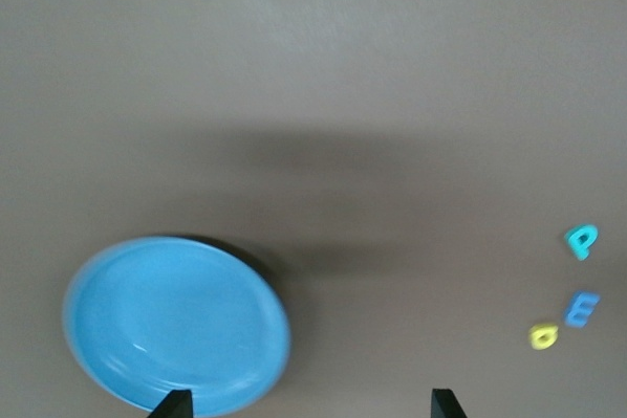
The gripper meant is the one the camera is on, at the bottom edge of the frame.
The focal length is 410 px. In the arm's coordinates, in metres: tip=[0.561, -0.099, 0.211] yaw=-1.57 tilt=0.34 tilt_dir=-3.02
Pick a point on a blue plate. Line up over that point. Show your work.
Blue plate: at (166, 313)
Spot straight below the gripper: (315, 213)
Offset right in the image ≈ -0.147 m
Offset up in the image ≈ -0.095 m
Image right, in the arm's axes = (cos(yaw), sin(yaw)) = (cos(-1.57), sin(-1.57)) = (0.001, -1.000)
Image up, in the arm's axes = (-sin(yaw), cos(yaw)) = (1.000, 0.001)
Move = offset right × image right + offset up × image up = -0.147 × (0.001, -1.000) + (-0.095) × (1.000, 0.001) = (-0.095, 0.147) m
Goal = tip + move = (0.561, -0.099) + (-0.095, 0.147) = (0.466, 0.048) m
Distance to move = √((-0.095)² + 0.147²) = 0.175 m
Lined up before moving (within 0.02 m)? 0.175 ≥ 0.02, so no
